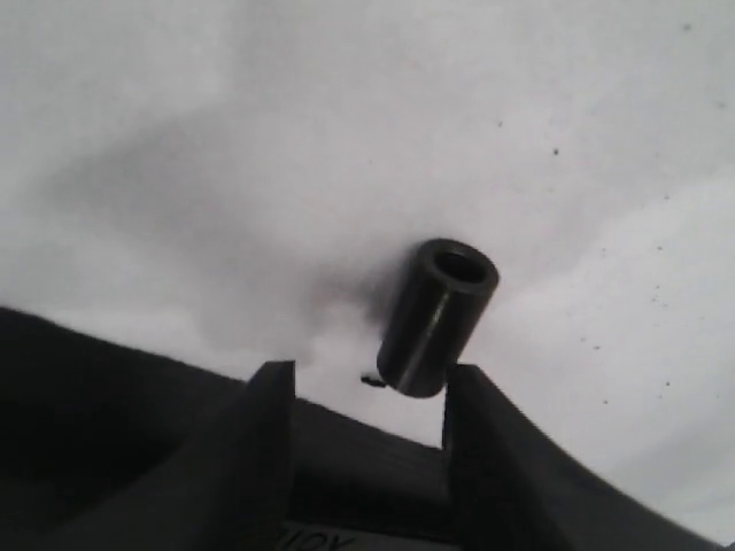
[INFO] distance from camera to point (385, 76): 97 millimetres
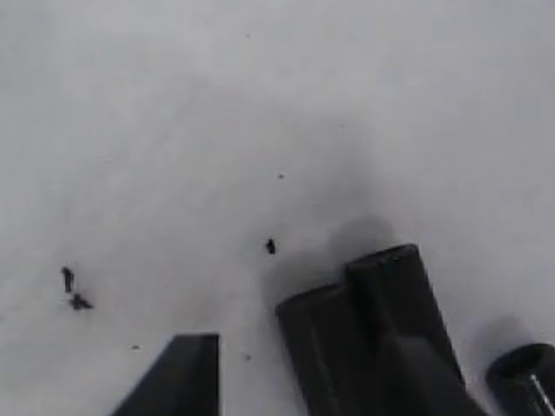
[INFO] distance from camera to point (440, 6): 217 millimetres
